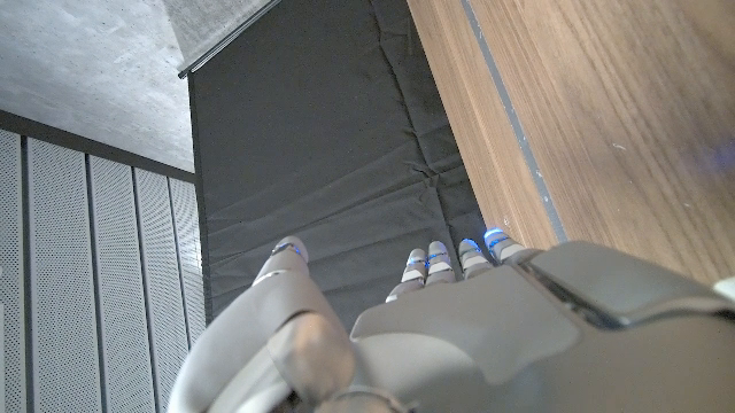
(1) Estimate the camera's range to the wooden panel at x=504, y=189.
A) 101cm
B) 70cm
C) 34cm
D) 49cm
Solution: C
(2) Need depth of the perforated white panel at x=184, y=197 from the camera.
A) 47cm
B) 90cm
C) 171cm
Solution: C
